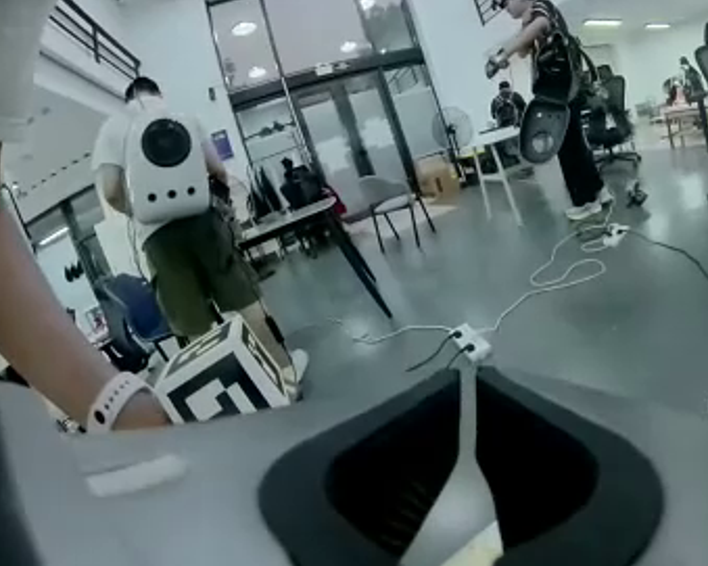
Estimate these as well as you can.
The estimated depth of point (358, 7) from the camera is 4283 millimeters.
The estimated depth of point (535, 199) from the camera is 2587 millimeters.
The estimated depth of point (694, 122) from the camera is 2026 millimeters.
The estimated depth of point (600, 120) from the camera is 2137 millimeters.
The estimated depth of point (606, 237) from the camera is 1372 millimeters.
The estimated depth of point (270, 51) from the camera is 4402 millimeters.
